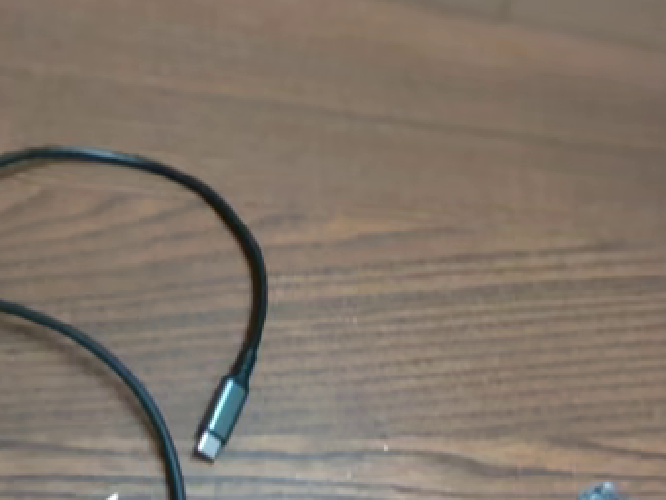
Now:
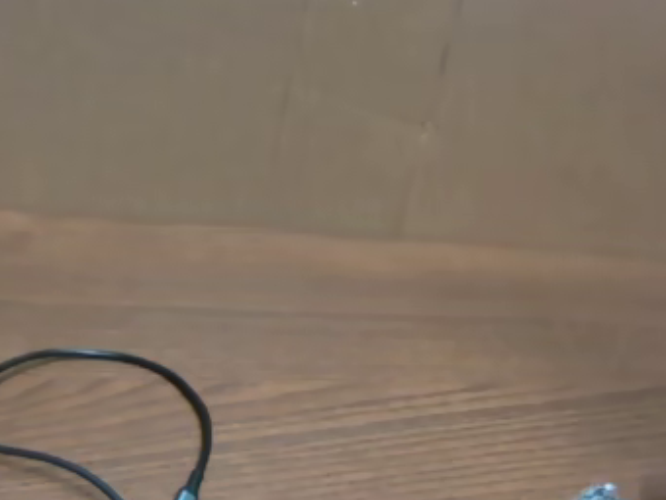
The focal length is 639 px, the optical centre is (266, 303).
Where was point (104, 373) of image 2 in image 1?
[123, 187]
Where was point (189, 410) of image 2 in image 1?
[235, 252]
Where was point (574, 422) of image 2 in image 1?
out of view
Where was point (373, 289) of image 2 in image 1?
[473, 90]
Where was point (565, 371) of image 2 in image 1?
out of view
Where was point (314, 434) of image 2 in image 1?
[399, 299]
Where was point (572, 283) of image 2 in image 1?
out of view
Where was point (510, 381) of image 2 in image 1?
[642, 240]
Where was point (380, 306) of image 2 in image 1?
[483, 117]
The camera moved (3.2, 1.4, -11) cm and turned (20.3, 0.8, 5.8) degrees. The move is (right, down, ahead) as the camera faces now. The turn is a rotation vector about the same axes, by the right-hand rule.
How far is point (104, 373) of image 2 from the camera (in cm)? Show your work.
Same point in image 1: (123, 187)
Lens distortion: small
With the camera's turn undone = (123, 187) rotated by (-20.3, -0.8, -5.8) degrees = (114, 431)
Parallax in y = 431 - 373 = 58 px
Pixels from centre = 431 - 303 = 128 px
Depth = (focal length · move down - pixels from centre · move ahead) / parallax = (639 · 1.4 - 128 · (-11)) / 58 = (894.6 - (-1408)) / 58 = 2302.6 / 58 = 39.7 cm
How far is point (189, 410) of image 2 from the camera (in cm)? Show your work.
Same point in image 1: (235, 252)
Lens distortion: small
With the camera's turn undone = (235, 252) rotated by (-20.3, -0.8, -5.8) degrees = (231, 487)
Parallax in y = 487 - 410 = 77 px
Pixels from centre = 487 - 303 = 184 px
Depth = (focal length · move down - pixels from centre · move ahead) / parallax = (639 · 1.4 - 184 · (-11)) / 77 = (894.6 - (-2024)) / 77 = 2918.6 / 77 = 37.9 cm
